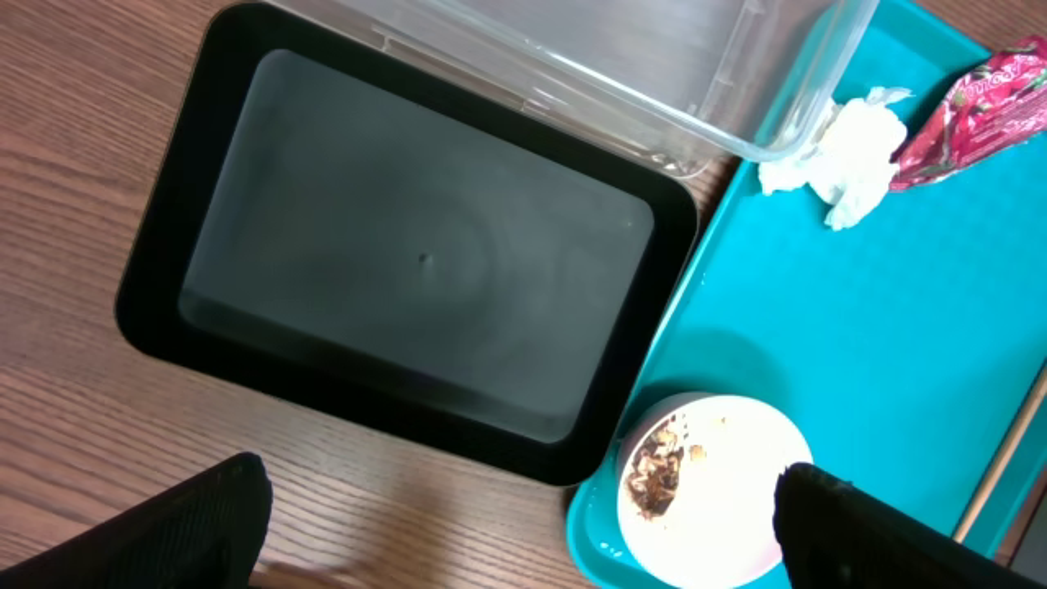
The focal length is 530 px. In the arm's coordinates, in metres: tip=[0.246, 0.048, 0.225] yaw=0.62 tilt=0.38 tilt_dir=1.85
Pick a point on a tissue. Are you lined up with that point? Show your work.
Tissue: at (841, 162)
Spot straight below the gripper: (473, 313)
Error right in the image ≈ 0.215 m
Error up in the image ≈ 0.093 m
Image right, in the arm's axes = (cos(yaw), sin(yaw)) = (cos(0.62), sin(0.62)) = (0.814, 0.581)
Image up, in the arm's axes = (-sin(yaw), cos(yaw)) = (-0.581, 0.814)
Move = error right · image right + error up · image up = 0.215 · (0.814, 0.581) + 0.093 · (-0.581, 0.814) = (0.121, 0.201) m
New position = tip + move = (0.246, 0.048) + (0.121, 0.201) = (0.367, 0.249) m
Length of the move = √(0.121² + 0.201²) = 0.235 m
Lined up (within 0.02 m)? 0.235 ≥ 0.02, so no
